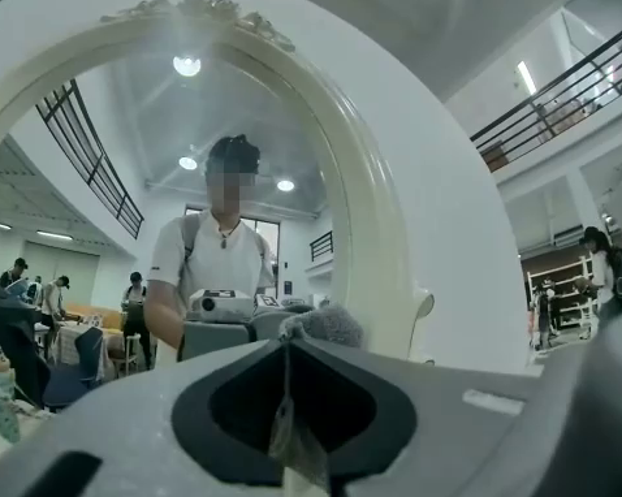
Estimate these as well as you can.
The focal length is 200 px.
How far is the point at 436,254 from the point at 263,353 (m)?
0.229 metres
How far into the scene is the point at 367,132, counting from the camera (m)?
0.205 metres
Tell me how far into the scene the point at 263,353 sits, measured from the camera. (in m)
0.089 metres
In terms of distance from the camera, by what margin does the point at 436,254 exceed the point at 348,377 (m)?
0.162 metres
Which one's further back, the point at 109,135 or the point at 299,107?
the point at 109,135
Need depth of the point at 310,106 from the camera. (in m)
0.221 metres
